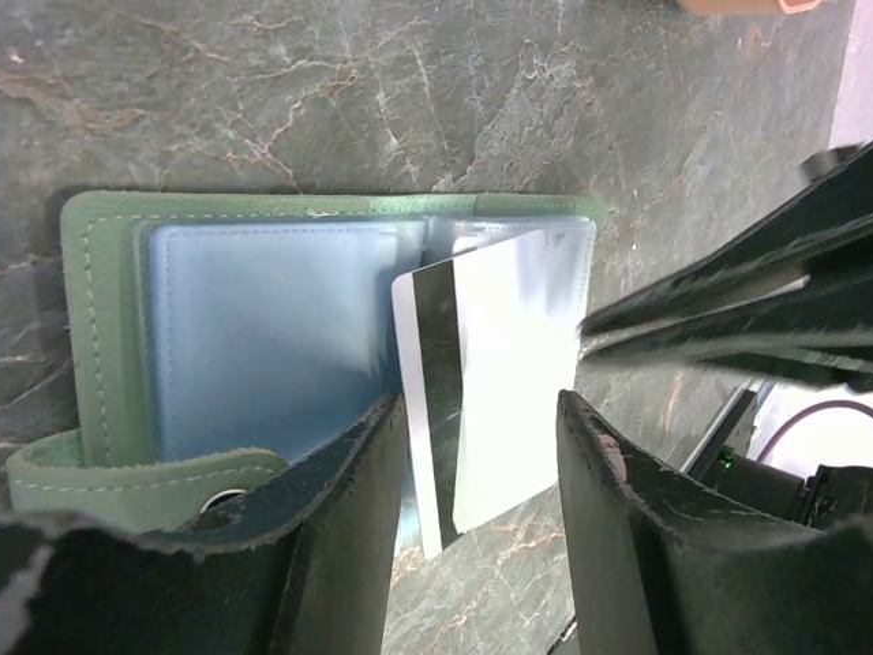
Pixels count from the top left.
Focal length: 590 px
[request] Tell me whether the sage-green card holder at (90, 314) is left or right of the end effector.
[reply] left
[request] How far are the pincers' tips from the whitish credit card at (498, 369) (centimetres)?
[reply] 2.5 cm
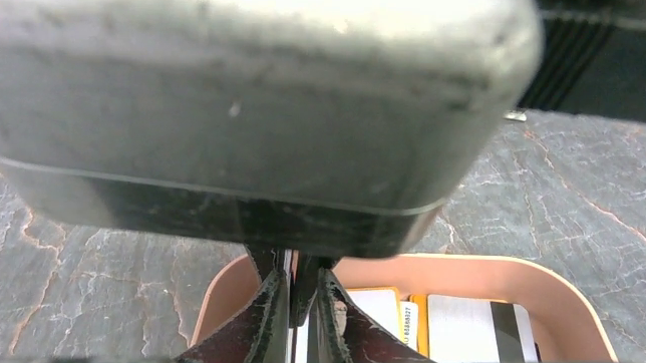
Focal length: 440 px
[request] Tell me whether the credit cards at (466, 328) is left or right of the end effector.
[reply] right
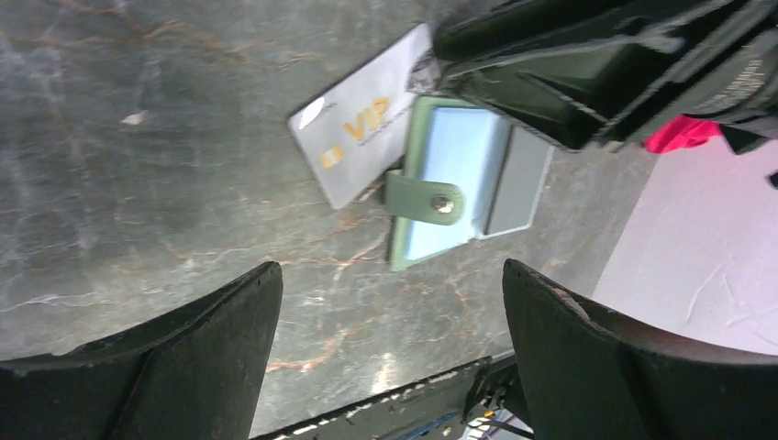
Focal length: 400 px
[request] Tell me whether the metal snap at (445, 204) is left or right of the end effector.
[reply] right
